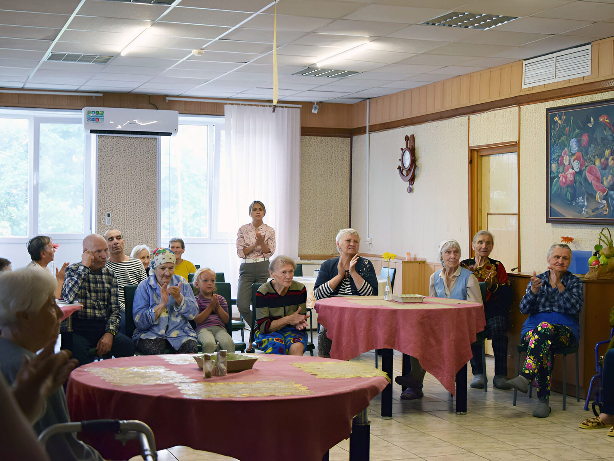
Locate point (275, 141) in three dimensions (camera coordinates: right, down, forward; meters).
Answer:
(-0.46, -1.28, 9.98)

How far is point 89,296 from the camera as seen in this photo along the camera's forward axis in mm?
4918

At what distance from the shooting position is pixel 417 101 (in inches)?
348

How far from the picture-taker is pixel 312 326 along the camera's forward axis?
9.18 m

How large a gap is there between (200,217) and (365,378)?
25.2ft

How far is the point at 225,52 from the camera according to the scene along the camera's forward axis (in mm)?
6955

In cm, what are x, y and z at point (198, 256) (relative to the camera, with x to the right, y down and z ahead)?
(-160, 38, 1021)

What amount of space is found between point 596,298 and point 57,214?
7175 millimetres

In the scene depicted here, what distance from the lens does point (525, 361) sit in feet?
17.8

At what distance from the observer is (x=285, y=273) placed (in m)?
4.84

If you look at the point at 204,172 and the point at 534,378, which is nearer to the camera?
the point at 534,378

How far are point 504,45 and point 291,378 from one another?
466cm

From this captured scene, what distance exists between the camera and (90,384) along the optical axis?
8.98 ft

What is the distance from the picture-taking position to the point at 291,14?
5514 mm

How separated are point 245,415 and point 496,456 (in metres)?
2.18

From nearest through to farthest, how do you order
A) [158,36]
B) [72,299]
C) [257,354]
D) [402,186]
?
[257,354]
[72,299]
[158,36]
[402,186]

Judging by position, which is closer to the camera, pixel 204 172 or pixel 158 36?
pixel 158 36

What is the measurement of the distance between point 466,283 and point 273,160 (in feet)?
16.0

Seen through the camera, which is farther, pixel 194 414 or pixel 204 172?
pixel 204 172

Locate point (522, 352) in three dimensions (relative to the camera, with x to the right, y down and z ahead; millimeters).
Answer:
(1774, 999, 5669)

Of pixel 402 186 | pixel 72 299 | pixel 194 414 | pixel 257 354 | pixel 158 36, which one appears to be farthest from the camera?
pixel 402 186

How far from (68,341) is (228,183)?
17.3ft

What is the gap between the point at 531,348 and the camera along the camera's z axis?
16.9 feet
